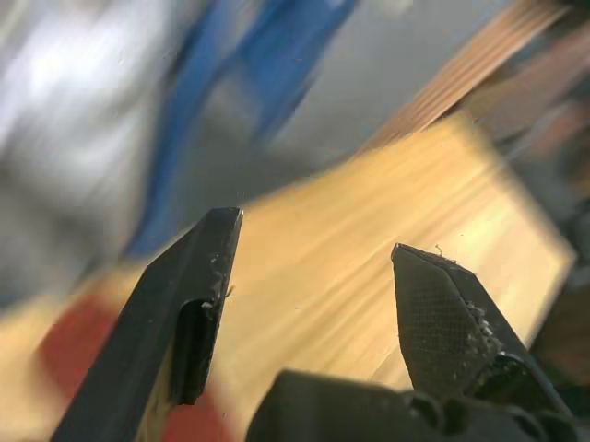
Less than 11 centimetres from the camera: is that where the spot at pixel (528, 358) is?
yes
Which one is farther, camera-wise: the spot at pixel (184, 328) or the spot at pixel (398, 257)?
the spot at pixel (398, 257)
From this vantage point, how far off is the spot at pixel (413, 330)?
8.4 centimetres
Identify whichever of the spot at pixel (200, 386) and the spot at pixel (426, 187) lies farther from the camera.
the spot at pixel (426, 187)
